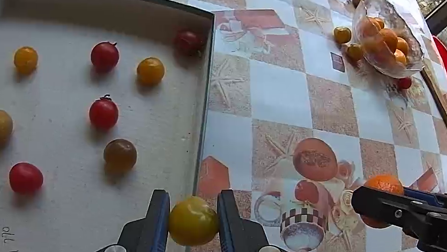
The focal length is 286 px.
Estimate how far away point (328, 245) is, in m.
0.22
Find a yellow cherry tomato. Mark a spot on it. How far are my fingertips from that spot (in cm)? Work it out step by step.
Where the fingertips would meet: at (193, 199), depth ≈ 13.1 cm
Yellow cherry tomato: at (193, 221), depth ≈ 11.4 cm
Ahead = object depth - fingertip depth = 11.4 - 13.1 = -1.7 cm
Right of the fingertips ≈ 0.0 cm
Down from the fingertips ≈ 0.5 cm
Total distance = √(ahead² + right² + down²) = √((-1.7)² + 0.0² + 0.5²) = 1.8 cm
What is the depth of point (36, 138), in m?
0.19
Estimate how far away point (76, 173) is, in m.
0.19
